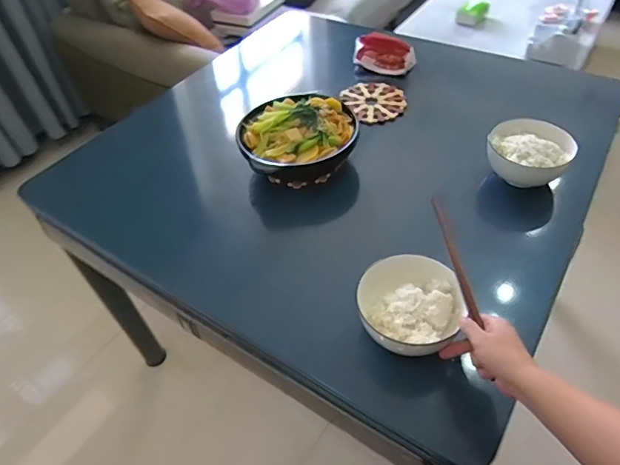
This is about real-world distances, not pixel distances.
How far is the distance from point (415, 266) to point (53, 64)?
2207 millimetres

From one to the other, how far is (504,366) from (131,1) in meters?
2.048

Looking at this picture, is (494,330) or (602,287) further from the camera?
(602,287)

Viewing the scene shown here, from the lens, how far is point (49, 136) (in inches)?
88.23

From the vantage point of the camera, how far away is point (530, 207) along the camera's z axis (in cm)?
86.4

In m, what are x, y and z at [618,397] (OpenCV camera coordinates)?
(0.989, 0.531, 1.405)

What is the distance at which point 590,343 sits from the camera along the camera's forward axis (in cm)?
143.8

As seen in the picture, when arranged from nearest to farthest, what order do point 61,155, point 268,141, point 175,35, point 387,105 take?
1. point 268,141
2. point 387,105
3. point 175,35
4. point 61,155

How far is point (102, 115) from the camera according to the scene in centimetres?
221.7

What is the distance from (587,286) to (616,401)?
14.75 inches

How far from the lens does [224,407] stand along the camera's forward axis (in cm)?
151.6

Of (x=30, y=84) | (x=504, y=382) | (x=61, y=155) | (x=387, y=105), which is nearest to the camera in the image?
(x=504, y=382)

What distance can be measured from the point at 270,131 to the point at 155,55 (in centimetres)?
120.6

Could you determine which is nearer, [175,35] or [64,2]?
[175,35]

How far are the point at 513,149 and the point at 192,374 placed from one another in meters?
1.237

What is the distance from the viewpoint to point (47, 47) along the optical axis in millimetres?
2093

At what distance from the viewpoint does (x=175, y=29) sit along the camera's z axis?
1.732 meters

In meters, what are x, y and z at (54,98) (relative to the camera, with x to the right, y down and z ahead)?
(-1.249, -0.654, 2.190)

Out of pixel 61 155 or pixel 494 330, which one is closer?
pixel 494 330

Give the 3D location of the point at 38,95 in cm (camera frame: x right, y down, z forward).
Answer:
(-129.2, -65.2, 213.5)

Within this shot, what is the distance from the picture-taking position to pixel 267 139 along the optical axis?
2.804ft

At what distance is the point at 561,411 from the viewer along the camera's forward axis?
0.429 meters

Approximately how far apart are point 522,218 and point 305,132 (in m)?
0.467
